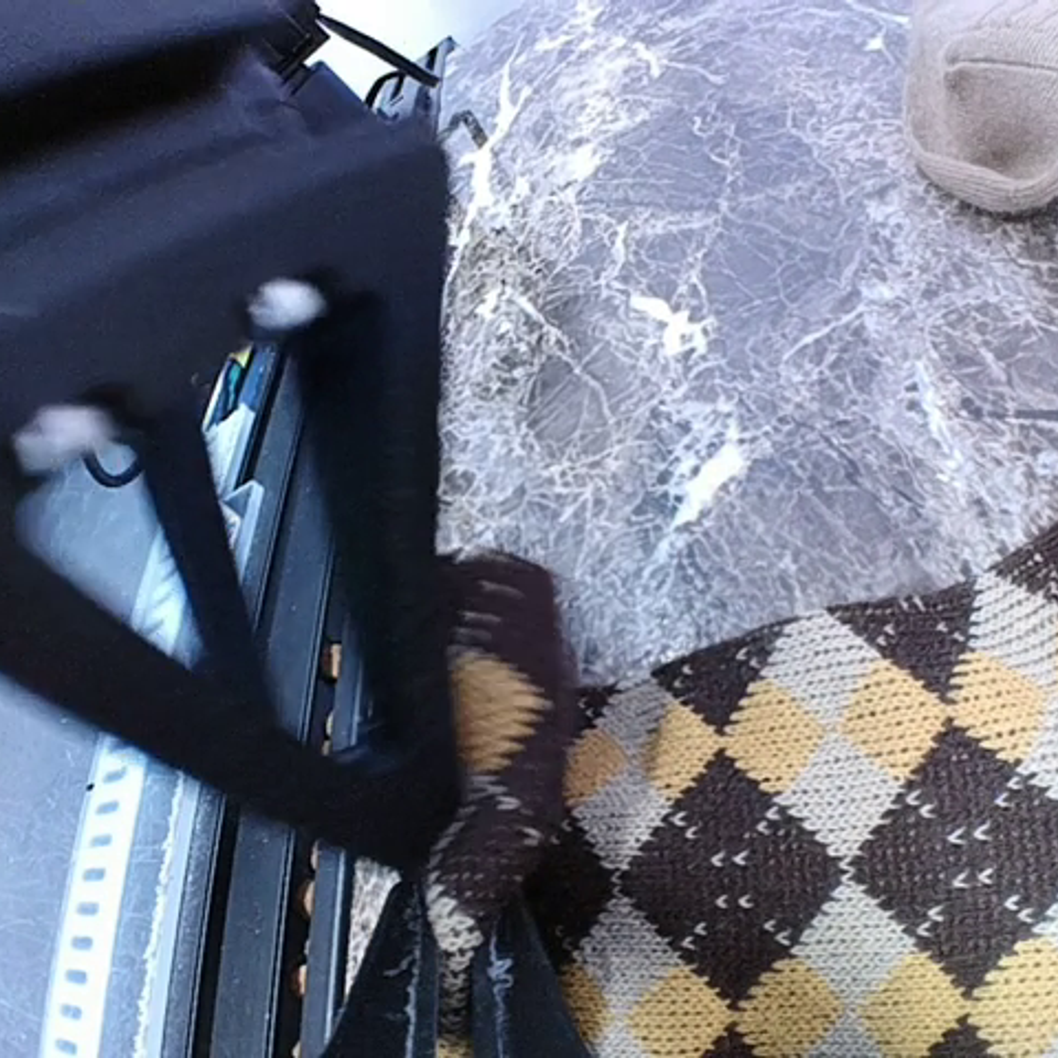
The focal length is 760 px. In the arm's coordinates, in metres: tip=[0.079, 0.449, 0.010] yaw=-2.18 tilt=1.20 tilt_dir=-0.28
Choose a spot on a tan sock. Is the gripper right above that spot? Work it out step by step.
Tan sock: at (1019, 87)
Going straight down, the gripper lands at: (537, 925)
Gap right in the picture ≈ 0.128 m
Gap up in the picture ≈ 0.104 m
Picture right, in the arm's axes = (cos(yaw), sin(yaw)) = (cos(-2.18), sin(-2.18)) = (-0.572, -0.820)
Picture up, in the arm's axes = (-sin(yaw), cos(yaw)) = (0.820, -0.572)
Move = gap right * picture right + gap up * picture up = 0.128 * (-0.572, -0.820) + 0.104 * (0.820, -0.572) = (0.012, -0.164) m
Goal = tip + move = (0.079, 0.449) + (0.012, -0.164) = (0.091, 0.285) m
Distance to move = sqrt(0.012^2 + (-0.164)^2) = 0.164 m
Lined up (within 0.02 m)? 0.164 >= 0.02, so no
